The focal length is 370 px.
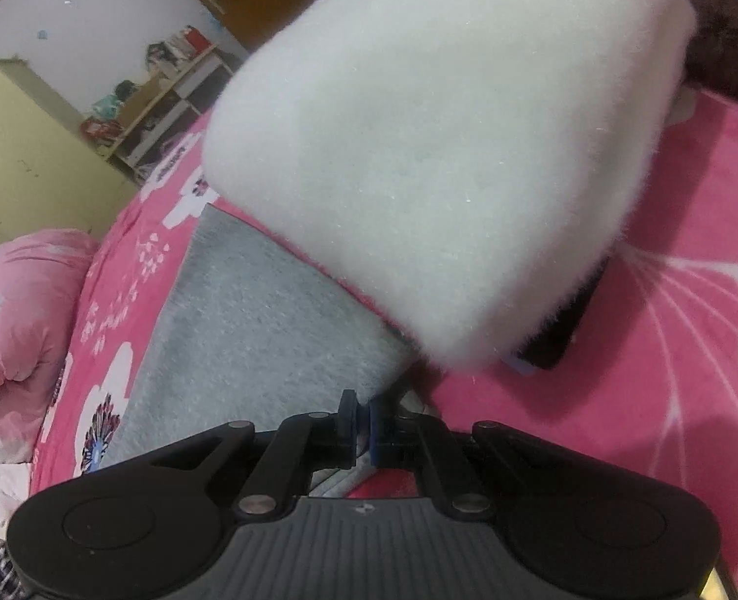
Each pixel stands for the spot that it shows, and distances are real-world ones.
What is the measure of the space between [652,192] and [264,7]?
6.911 ft

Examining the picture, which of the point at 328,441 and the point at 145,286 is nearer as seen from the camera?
the point at 328,441

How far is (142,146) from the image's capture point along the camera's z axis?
152.3cm

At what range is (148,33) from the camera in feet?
4.453

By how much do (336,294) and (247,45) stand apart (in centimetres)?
197.9

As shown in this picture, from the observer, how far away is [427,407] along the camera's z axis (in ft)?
0.493

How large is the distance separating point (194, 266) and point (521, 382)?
0.254m

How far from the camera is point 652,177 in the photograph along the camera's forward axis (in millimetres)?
125

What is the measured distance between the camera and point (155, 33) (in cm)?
137.4

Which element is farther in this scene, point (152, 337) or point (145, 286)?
point (145, 286)

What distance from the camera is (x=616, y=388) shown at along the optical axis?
0.107 meters

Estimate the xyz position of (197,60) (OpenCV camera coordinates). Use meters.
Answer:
(-0.849, -1.209, 1.403)

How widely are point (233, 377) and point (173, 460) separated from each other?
0.151 meters

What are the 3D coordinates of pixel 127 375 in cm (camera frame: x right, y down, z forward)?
(-25.8, 7.9, 32.5)

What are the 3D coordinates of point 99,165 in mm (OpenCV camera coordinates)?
(-1385, -708, 1427)

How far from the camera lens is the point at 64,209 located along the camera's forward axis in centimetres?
141.6

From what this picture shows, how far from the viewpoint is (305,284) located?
21.4 cm

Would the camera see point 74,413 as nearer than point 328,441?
No

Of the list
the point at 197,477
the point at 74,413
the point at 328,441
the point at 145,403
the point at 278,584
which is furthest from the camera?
the point at 74,413

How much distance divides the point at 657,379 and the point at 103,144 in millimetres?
2189

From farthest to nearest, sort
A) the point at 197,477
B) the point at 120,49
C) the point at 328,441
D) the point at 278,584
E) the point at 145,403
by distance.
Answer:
the point at 120,49 > the point at 145,403 > the point at 328,441 > the point at 197,477 > the point at 278,584

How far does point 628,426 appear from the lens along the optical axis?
0.321ft

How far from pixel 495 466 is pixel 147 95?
6.742 ft
